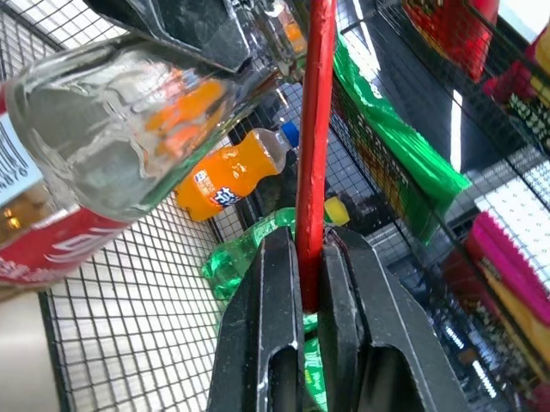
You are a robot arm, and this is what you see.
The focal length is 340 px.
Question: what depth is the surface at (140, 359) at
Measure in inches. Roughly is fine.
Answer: Roughly 8 in.

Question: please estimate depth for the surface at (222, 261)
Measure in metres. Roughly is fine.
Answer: The depth is 0.36 m.

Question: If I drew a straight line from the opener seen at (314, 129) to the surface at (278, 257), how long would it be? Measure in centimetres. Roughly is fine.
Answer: Around 3 cm.

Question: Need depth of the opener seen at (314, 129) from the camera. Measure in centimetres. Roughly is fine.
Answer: About 8 cm.

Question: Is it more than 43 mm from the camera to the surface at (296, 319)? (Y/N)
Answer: Y

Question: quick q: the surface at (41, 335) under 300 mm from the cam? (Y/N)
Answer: Y

